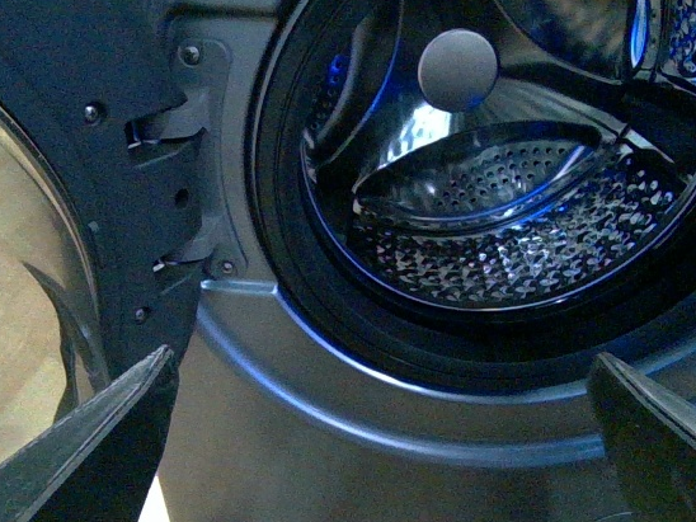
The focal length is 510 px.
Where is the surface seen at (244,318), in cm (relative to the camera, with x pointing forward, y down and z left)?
(40.0, 4.6, 8.2)

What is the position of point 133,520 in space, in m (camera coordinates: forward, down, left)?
(0.083, 0.044, 0.036)

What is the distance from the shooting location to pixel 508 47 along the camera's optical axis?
0.689 meters

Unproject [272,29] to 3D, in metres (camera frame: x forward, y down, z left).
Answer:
(0.287, -0.131, 0.043)

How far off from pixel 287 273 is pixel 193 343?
0.336 ft

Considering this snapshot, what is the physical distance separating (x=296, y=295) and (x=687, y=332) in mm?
311

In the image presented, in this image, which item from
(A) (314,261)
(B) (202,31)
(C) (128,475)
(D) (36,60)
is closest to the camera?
(C) (128,475)

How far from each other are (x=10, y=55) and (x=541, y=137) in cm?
67.1

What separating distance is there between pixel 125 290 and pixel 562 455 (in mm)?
385

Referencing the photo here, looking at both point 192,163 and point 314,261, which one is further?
point 314,261

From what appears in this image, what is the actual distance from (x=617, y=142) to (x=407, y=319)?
0.365 m

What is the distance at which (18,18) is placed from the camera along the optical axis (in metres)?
0.195

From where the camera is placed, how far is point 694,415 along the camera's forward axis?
0.079m

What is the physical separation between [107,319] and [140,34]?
15.1cm

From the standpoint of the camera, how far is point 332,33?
294 mm

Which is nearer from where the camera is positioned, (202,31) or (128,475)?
(128,475)

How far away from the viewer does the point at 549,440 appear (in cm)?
44.8

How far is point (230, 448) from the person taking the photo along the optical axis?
48.5cm

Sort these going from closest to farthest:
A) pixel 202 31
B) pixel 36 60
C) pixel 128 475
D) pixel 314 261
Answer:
pixel 128 475, pixel 36 60, pixel 202 31, pixel 314 261

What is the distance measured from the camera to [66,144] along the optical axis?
0.746 feet

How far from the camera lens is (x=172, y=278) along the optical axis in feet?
1.071

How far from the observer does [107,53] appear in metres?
0.235

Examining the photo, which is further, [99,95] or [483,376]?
[483,376]
